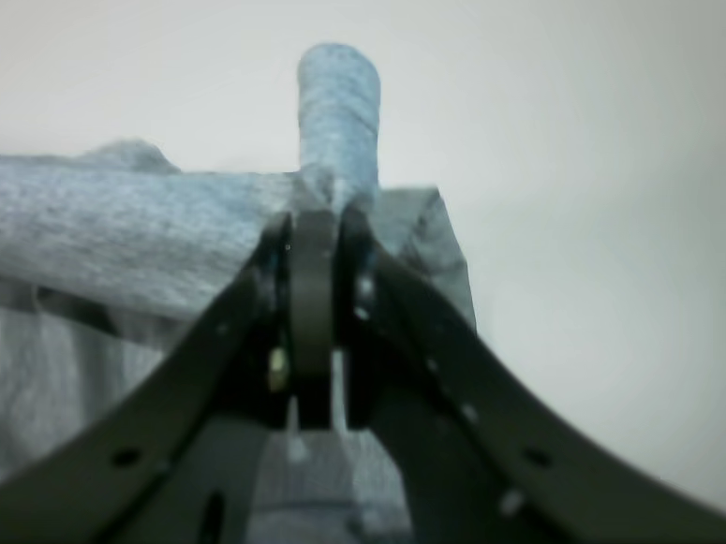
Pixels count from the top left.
<question>Give me the range from the camera to pixel (695, 122). (in m) Roughly is fine.</question>
<answer>Around 0.29 metres.</answer>
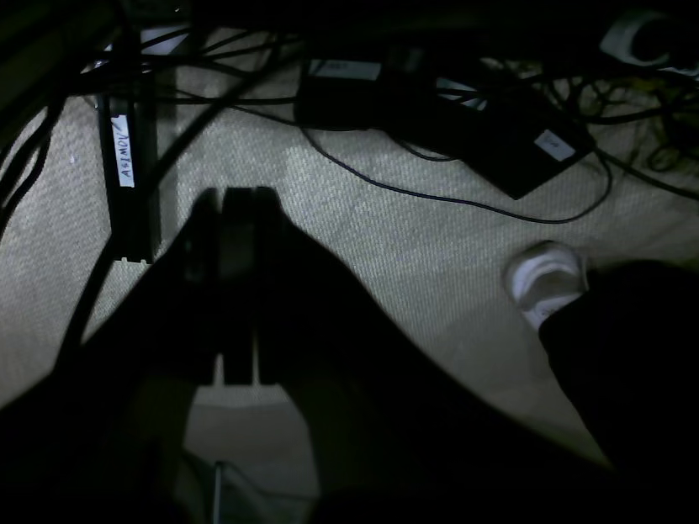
<question>Give me the range from the camera to pixel (458, 314). (in m) Roughly is fine.</question>
<answer>Around 0.86 metres.</answer>
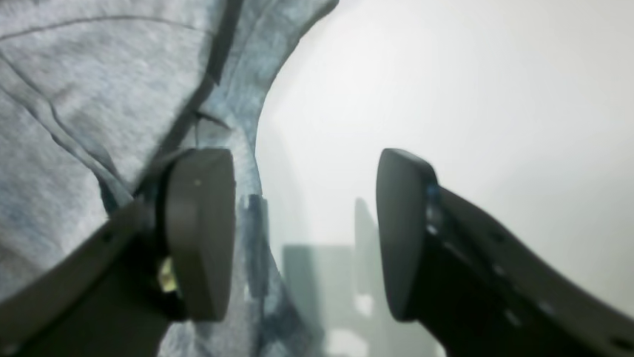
<question>Give me the range from the camera to pixel (300, 204). (in m) Roughly is fine.</question>
<answer>Around 0.20 metres.</answer>
